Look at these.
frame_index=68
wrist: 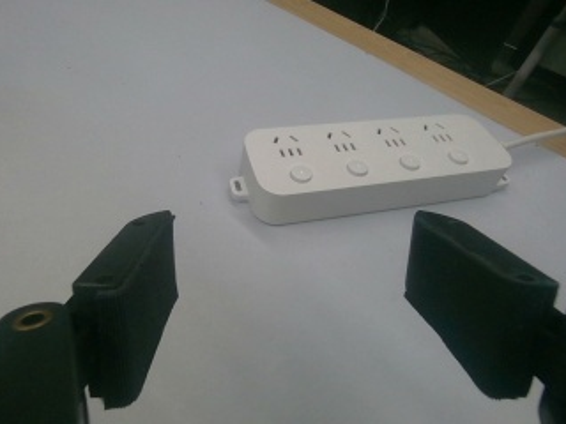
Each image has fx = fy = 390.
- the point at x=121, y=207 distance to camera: 0.254 m
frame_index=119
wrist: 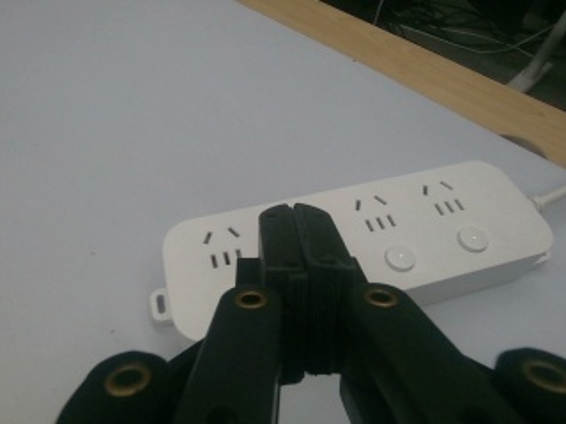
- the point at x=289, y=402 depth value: 0.183 m
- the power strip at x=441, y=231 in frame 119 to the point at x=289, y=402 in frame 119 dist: 0.116 m
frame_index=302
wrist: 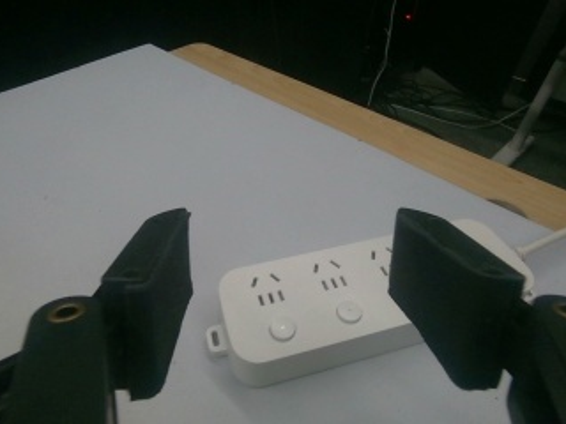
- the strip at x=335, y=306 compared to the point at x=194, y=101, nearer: the strip at x=335, y=306
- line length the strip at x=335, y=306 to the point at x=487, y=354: 0.163 m
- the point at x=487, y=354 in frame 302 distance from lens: 0.076 m
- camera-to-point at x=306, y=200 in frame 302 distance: 0.352 m
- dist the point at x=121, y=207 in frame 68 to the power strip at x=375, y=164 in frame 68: 0.179 m
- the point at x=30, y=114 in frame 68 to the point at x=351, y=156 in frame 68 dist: 0.260 m
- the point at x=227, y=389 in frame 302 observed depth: 0.225 m
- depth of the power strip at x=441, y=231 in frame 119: 0.209 m
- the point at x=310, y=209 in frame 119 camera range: 0.106 m
